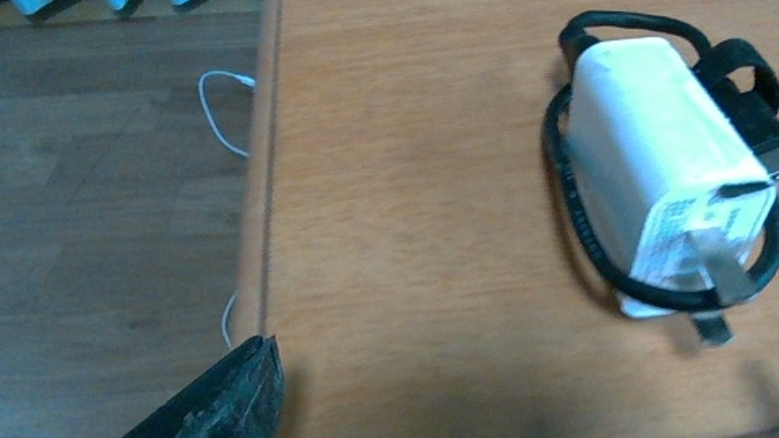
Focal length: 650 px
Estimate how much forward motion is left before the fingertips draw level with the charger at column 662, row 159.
2.5 cm
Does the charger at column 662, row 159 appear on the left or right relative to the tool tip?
Right
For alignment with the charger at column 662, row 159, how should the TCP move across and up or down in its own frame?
2.4 cm right; 2.5 cm up
